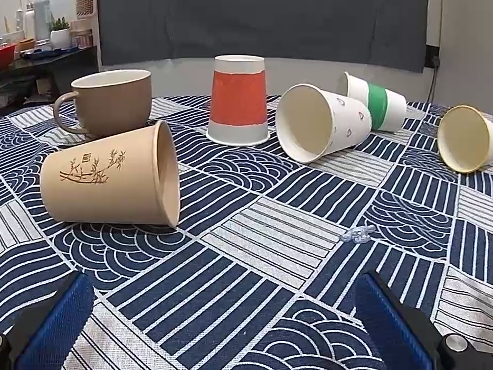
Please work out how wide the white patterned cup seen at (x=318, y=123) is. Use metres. About 0.067 m.
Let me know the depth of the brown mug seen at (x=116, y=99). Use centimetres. About 33.9 cm.
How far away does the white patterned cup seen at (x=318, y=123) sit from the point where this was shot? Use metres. It's 0.302 m away.
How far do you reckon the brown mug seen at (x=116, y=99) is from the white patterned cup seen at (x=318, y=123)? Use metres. They're about 0.216 m apart.
